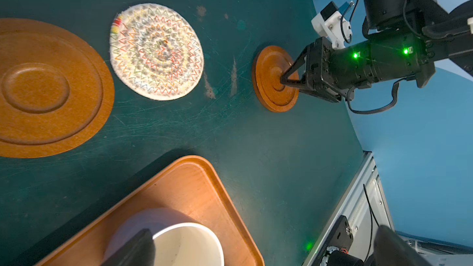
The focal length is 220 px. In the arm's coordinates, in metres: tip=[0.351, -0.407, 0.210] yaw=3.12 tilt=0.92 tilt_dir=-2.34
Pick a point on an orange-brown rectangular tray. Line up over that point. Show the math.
Orange-brown rectangular tray: pixel (187, 188)
Spot straight below the gripper: (144, 183)
Gap right in the image ≈ 0.049 m
Gap up in the image ≈ -0.011 m
Image right, in the arm's axes = (cos(yaw), sin(yaw)) = (cos(3.12), sin(3.12)) = (-1.000, 0.022)
Image up, in the arm's axes = (-sin(yaw), cos(yaw)) = (-0.022, -1.000)
Move = gap right × image right + gap up × image up = 0.049 × (-1.000, 0.022) + (-0.011) × (-0.022, -1.000) = (-0.049, 0.012) m
New position = tip + move = (0.351, -0.407) + (-0.049, 0.012) = (0.302, -0.395) m
Length of the move = √((-0.049)² + 0.012²) = 0.050 m
Lined up before moving (within 0.02 m)? 0.050 ≥ 0.02, so no
